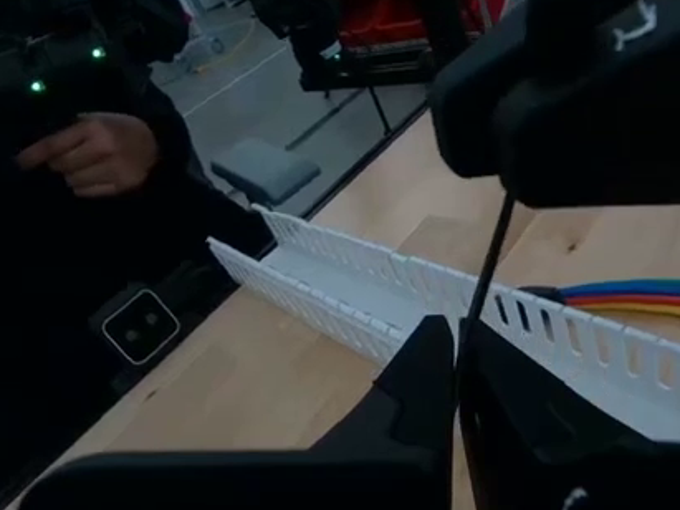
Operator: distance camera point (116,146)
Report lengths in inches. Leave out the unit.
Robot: 17.1
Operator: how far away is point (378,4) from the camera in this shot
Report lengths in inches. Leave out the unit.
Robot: 90.5
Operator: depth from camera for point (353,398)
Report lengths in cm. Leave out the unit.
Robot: 31.2
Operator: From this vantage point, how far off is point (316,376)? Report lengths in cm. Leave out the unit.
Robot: 33.8
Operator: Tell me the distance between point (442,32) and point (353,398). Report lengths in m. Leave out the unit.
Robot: 0.413
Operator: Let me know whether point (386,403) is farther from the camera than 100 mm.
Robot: No.
